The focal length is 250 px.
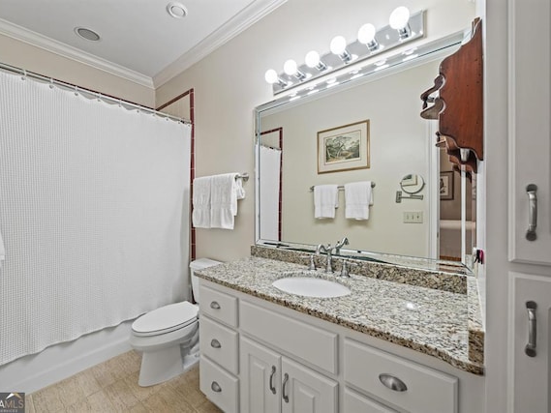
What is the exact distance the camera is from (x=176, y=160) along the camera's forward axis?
230 cm

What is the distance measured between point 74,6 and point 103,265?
5.96 ft

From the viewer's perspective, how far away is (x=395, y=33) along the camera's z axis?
1.21 m

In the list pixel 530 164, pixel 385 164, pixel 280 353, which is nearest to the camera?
pixel 530 164

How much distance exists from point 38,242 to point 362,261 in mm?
1966

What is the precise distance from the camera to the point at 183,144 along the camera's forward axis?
2.33 meters

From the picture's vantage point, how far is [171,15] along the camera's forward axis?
180cm

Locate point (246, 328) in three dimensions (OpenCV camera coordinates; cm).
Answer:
(-14, 57, 117)

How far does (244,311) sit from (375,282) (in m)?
0.64

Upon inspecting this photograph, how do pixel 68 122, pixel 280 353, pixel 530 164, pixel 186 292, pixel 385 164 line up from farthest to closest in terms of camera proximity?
pixel 186 292, pixel 68 122, pixel 385 164, pixel 280 353, pixel 530 164

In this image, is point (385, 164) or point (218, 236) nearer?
point (385, 164)

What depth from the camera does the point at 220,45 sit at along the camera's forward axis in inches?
80.9

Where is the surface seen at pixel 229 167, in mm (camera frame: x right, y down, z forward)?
(-381, -315, 2039)

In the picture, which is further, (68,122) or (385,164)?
(68,122)

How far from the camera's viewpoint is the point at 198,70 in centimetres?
224

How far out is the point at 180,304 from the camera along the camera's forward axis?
198 cm

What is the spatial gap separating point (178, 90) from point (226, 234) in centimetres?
153

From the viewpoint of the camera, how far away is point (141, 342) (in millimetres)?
1552

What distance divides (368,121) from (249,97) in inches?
37.1

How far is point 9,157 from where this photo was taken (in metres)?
1.46

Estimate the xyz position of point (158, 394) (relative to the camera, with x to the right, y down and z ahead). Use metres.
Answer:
(-0.74, 1.18, 1.57)

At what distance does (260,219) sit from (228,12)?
1509 millimetres
